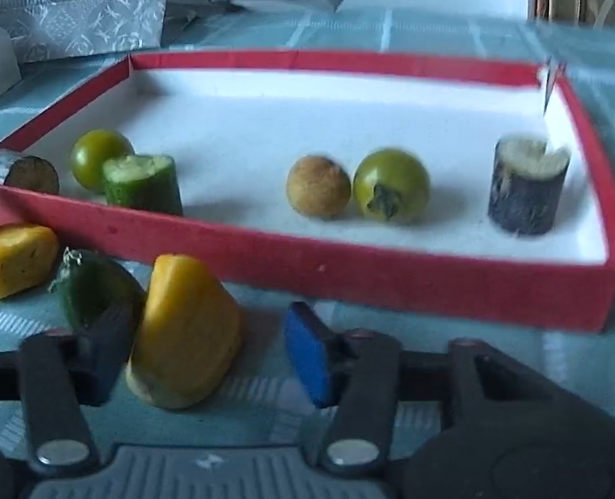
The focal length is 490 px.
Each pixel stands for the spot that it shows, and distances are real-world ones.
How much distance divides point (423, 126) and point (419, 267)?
0.501 ft

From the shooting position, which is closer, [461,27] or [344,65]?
[344,65]

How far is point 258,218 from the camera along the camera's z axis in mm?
230

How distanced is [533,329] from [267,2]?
47.5 cm

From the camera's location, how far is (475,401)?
7.3 cm

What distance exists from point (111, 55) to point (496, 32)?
39.8cm

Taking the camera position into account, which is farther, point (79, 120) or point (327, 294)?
point (79, 120)

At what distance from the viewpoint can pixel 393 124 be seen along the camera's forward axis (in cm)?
29.1

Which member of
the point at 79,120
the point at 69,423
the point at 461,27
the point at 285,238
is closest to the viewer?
the point at 69,423

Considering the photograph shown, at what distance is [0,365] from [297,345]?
65mm

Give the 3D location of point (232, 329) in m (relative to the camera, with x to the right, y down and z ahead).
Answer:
(-0.022, 0.024, 0.144)

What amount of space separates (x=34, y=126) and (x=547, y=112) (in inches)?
12.84

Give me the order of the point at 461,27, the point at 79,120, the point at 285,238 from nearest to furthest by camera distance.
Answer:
the point at 285,238, the point at 79,120, the point at 461,27

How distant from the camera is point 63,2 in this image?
1.373 feet

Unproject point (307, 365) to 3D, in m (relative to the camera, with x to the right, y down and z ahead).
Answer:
(0.001, 0.025, 0.106)

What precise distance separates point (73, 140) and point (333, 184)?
185mm

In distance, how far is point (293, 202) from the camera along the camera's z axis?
22.0 cm

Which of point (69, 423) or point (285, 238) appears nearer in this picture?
point (69, 423)

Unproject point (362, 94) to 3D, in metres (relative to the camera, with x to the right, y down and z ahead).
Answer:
(0.039, -0.101, 0.316)

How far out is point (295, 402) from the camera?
15.7cm

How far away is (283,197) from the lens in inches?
9.54

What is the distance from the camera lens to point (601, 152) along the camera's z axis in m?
0.196

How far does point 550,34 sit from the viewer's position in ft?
1.456
